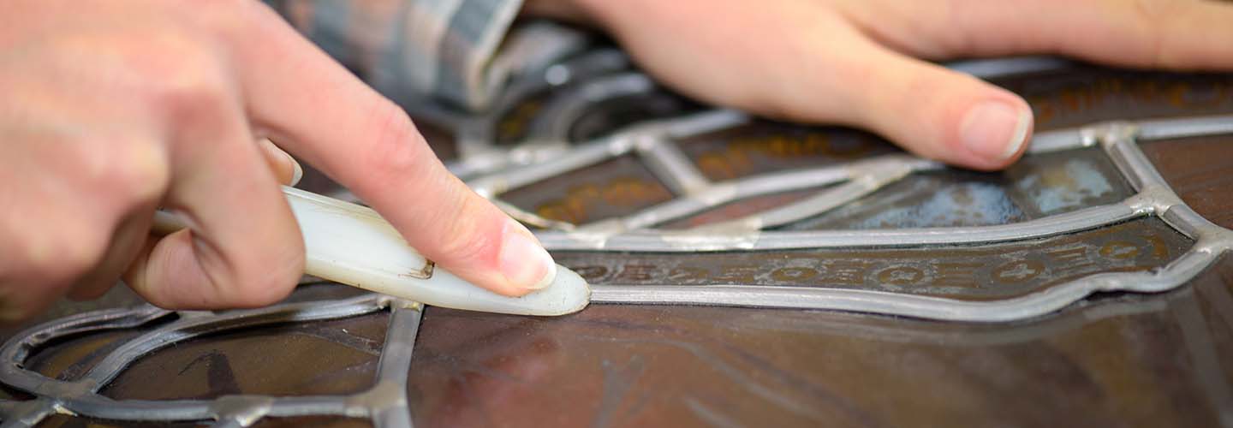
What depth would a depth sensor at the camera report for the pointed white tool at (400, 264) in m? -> 0.369 m
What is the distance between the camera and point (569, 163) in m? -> 0.514 m
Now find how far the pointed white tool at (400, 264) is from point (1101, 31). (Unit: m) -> 0.290 m
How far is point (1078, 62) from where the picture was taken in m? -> 0.527 m
